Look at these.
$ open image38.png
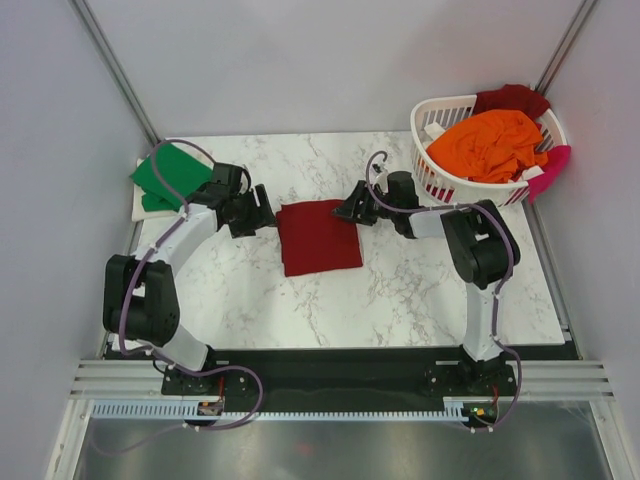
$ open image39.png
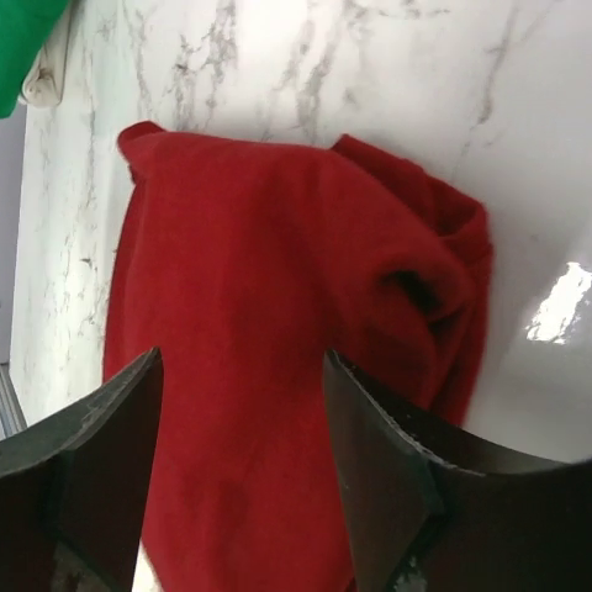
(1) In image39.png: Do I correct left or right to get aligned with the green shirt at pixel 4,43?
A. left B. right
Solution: A
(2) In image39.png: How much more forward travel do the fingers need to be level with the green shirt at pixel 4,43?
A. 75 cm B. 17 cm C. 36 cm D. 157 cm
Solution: C
